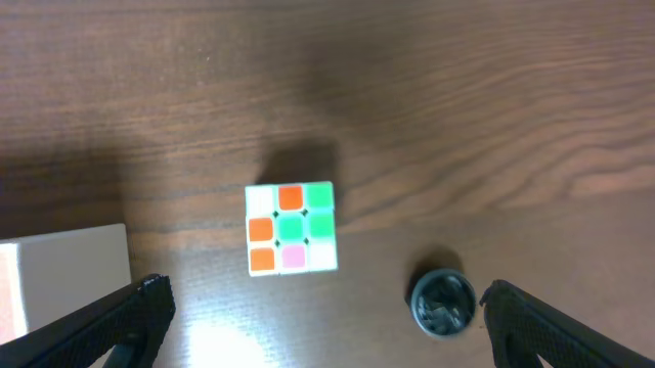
> 40 cm: is the surface at (x=385, y=306) farther than that from the camera?
no
> How far from the camera would you say the surface at (x=210, y=202) is?
about 26.2 cm
> Is the surface at (x=99, y=244) nearer the camera than the surface at (x=405, y=190), or is it the reverse?
the surface at (x=99, y=244)
> What's the camera's distance to the surface at (x=541, y=303)?
about 7.5 cm
> The surface at (x=409, y=209) is how far from the camera?
about 27.8 cm
> i need the depth for the surface at (x=509, y=352)
about 8.3 cm
> Estimate how far the surface at (x=541, y=303) lies from the surface at (x=99, y=244) in the physical scene.
about 24.7 cm
